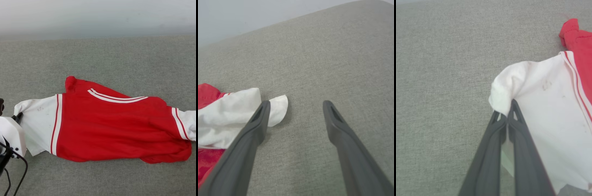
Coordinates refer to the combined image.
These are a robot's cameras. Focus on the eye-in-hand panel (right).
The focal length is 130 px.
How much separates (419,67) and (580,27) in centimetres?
26.3

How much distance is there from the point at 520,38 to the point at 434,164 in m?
0.204

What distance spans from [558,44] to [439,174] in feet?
0.759

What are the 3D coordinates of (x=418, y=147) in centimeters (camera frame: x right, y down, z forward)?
(-8.4, 5.5, 16.0)

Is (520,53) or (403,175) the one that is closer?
(403,175)

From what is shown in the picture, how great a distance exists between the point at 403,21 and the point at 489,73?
0.676 ft

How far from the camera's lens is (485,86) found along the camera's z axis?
7.00 inches

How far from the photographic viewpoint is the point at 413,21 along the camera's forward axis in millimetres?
252

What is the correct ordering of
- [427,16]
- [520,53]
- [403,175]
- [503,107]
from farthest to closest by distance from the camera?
[427,16]
[520,53]
[403,175]
[503,107]

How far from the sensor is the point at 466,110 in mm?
169

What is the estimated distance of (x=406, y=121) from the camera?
0.564 feet

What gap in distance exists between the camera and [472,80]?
18.4 cm

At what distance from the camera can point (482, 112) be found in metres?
0.166

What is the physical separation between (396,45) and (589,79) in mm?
301

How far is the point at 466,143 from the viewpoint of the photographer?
0.155m

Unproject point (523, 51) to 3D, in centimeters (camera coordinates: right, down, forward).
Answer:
(4.4, -7.1, 19.5)

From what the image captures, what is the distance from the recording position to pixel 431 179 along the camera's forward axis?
0.148 metres

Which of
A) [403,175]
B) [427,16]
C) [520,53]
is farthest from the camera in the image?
[427,16]

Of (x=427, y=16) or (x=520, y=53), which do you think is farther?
(x=427, y=16)

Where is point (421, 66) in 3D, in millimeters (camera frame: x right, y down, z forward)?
(-104, -46, 202)

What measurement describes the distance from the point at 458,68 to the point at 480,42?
0.183ft

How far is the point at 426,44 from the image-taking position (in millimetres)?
220

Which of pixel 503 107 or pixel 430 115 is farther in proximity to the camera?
pixel 430 115
